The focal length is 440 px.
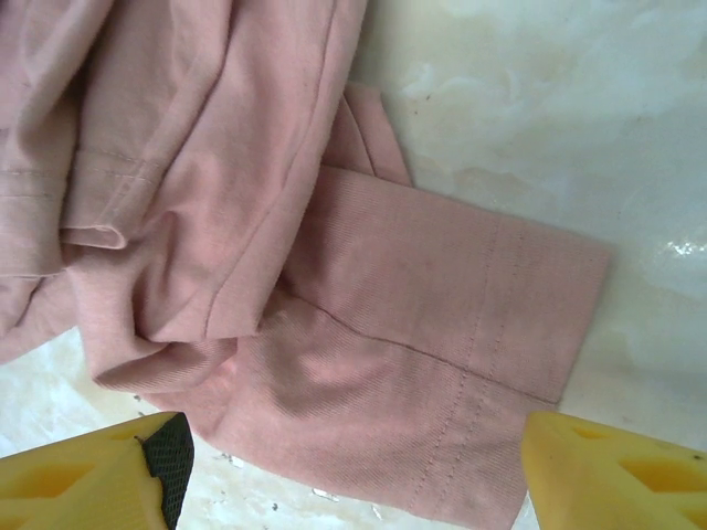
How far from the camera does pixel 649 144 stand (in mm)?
101

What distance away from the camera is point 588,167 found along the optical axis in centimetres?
10.7

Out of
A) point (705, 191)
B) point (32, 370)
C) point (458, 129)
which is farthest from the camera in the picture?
point (32, 370)

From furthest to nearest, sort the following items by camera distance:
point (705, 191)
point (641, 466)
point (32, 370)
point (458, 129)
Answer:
point (32, 370)
point (458, 129)
point (705, 191)
point (641, 466)

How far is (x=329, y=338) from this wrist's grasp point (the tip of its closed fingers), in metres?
0.04

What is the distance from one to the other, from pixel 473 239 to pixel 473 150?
0.03 meters

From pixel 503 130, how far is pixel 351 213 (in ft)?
0.16

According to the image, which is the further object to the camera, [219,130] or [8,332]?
[8,332]

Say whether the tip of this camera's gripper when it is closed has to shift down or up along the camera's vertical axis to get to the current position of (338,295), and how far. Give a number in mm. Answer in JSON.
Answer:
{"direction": "up", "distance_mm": 27}

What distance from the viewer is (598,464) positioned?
0.07 m

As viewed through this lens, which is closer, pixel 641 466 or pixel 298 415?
pixel 641 466

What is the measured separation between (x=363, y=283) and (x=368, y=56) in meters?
0.07

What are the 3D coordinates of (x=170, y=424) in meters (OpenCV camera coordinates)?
(-0.036, 0.031, 0.085)

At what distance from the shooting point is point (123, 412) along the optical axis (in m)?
0.20

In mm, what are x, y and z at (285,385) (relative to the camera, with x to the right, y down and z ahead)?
(-21, 35, 131)

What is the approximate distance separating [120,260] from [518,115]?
11.5cm

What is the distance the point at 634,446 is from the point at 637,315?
0.04 m

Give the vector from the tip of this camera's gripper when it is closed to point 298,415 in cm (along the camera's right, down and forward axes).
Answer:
(-1.7, 0.8, 3.7)

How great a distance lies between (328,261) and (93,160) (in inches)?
2.79

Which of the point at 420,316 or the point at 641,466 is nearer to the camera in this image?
the point at 641,466

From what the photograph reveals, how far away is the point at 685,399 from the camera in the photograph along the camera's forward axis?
101 mm

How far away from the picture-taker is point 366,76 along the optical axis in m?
0.13

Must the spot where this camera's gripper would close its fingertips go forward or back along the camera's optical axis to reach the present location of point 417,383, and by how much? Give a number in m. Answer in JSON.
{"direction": "forward", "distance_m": 0.035}

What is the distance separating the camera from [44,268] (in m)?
0.11

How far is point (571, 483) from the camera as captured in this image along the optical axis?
0.07m

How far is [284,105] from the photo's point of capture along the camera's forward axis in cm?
13.1

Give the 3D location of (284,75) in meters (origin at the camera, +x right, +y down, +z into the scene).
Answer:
(-0.021, -0.058, 0.130)
